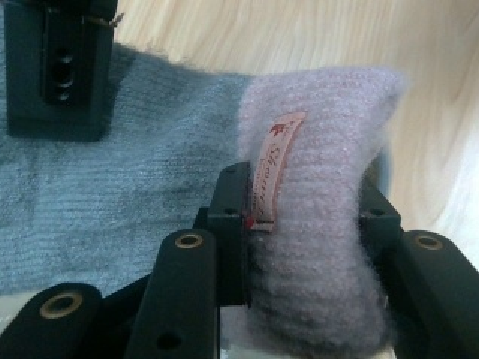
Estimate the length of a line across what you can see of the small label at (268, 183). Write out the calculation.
Actual size ≈ 3.7 cm
Endpoints: (255, 230), (289, 113)
Apparent size = √((289 − 255)² + (230 − 113)²) = 122 px
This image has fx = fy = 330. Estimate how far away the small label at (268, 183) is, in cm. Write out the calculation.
Distance from the camera = focal length × actual size ÷ apparent size = 330 × 3.7 ÷ 122 = 10.0 cm
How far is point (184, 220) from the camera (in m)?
0.132
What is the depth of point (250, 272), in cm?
8.6
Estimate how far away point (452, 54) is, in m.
0.234
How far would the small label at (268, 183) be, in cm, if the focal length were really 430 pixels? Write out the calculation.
Distance from the camera = focal length × actual size ÷ apparent size = 430 × 3.7 ÷ 122 = 13.0 cm
